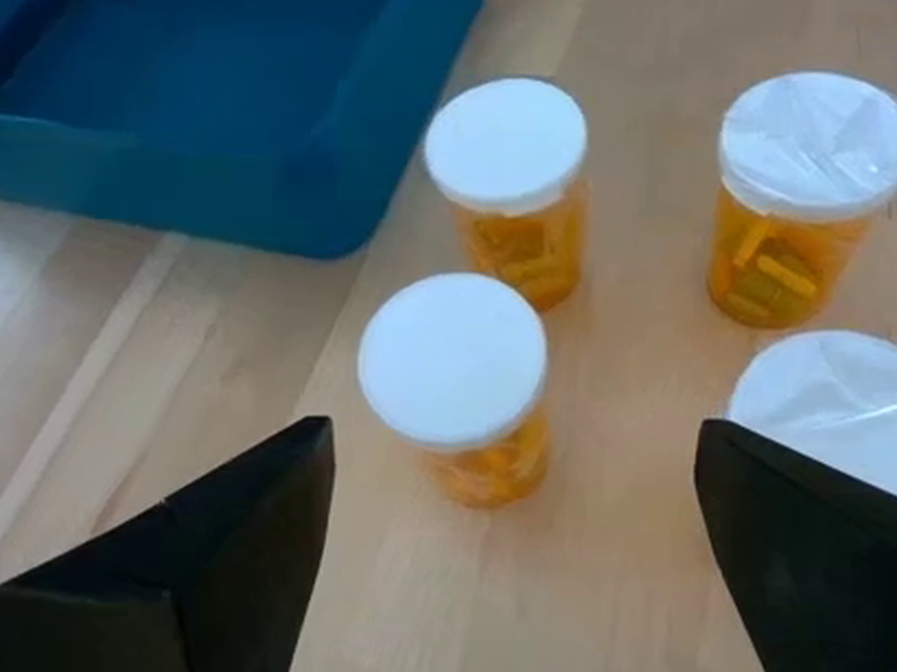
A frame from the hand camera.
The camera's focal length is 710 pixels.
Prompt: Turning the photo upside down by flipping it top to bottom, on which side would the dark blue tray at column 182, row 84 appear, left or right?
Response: left

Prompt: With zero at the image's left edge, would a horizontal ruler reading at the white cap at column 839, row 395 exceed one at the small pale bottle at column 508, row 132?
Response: yes

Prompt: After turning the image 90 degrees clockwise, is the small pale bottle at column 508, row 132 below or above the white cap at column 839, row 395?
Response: above

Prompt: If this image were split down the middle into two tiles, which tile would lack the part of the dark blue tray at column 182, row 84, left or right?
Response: right

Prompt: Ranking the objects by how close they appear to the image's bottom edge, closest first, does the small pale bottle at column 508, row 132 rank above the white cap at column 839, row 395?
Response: no

